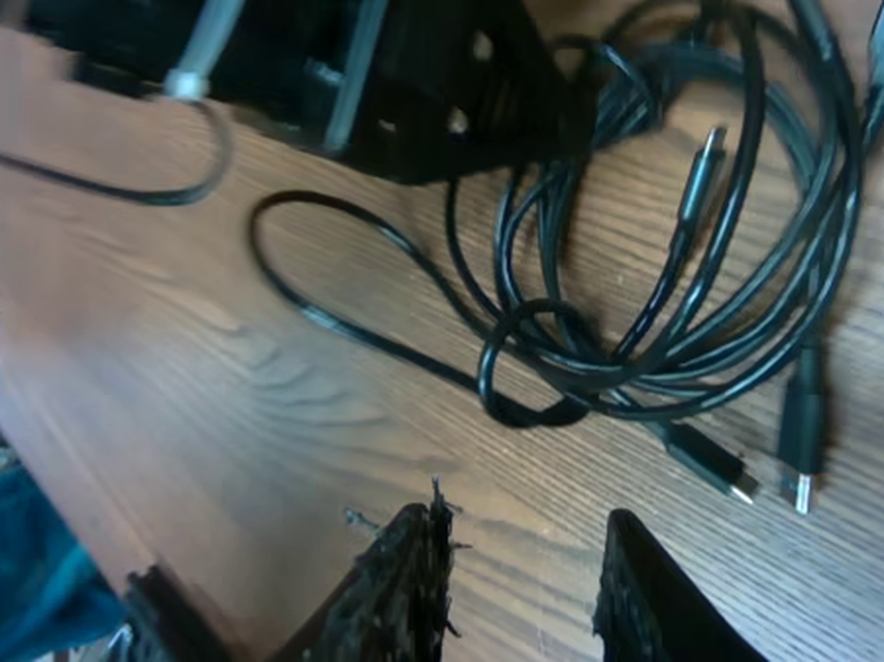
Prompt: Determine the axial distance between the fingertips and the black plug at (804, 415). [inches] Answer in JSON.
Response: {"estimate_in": 3.4}

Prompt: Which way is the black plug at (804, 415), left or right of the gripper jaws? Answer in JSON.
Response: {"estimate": "right"}

